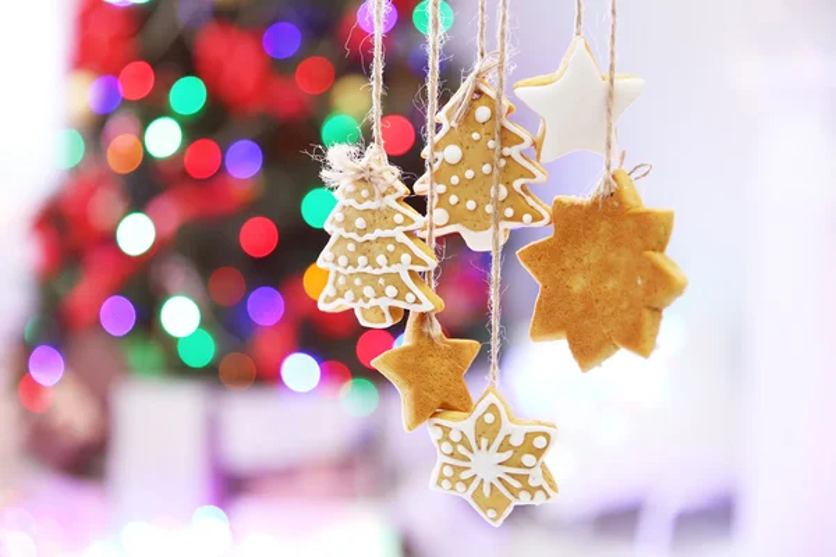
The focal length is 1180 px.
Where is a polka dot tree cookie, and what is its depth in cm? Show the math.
Position in the image: (477, 171)
Edges: (467, 88), (489, 249)
Span in pixels = sqrt((489 - 467)**2 + (249 - 88)**2) = 162 px
Real span ~ 8.1 cm
Depth = focal length * real span / span in pixels = 1180 * 8.1 / 162 = 59.0 cm
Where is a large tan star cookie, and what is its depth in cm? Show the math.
Position in the image: (604, 275)
Edges: (583, 369), (626, 173)
Span in pixels = sqrt((626 - 583)**2 + (369 - 173)**2) = 201 px
Real span ~ 9.6 cm
Depth = focal length * real span / span in pixels = 1180 * 9.6 / 201 = 56.4 cm
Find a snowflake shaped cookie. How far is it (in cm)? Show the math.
Position in the image: (492, 457)
Edges: (429, 419), (553, 495)
Span in pixels = sqrt((553 - 429)**2 + (495 - 419)**2) = 145 px
Real span ~ 7.2 cm
Depth = focal length * real span / span in pixels = 1180 * 7.2 / 145 = 58.6 cm
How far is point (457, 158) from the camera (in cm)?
58.6
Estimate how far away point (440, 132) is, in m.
0.590
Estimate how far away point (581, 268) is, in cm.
57.2
